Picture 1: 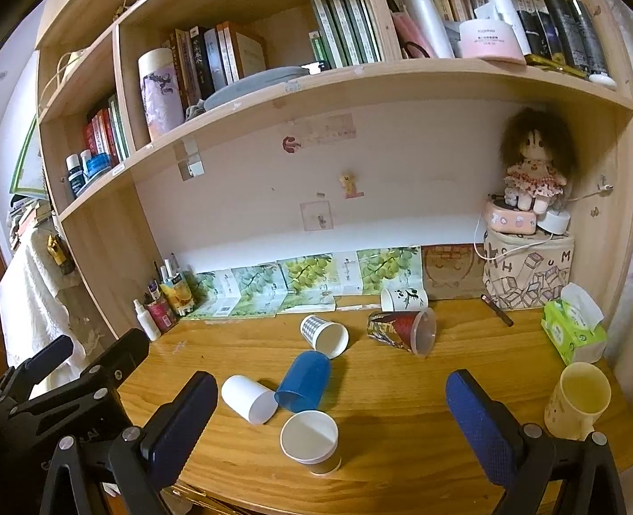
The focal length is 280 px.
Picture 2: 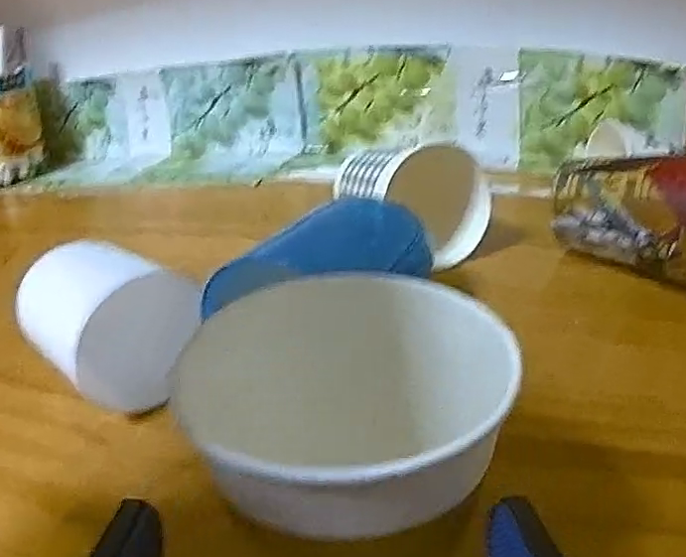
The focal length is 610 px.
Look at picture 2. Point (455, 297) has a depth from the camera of 0.136 m.
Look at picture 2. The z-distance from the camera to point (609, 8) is 0.452 m.
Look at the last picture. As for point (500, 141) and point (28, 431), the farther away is point (500, 141).
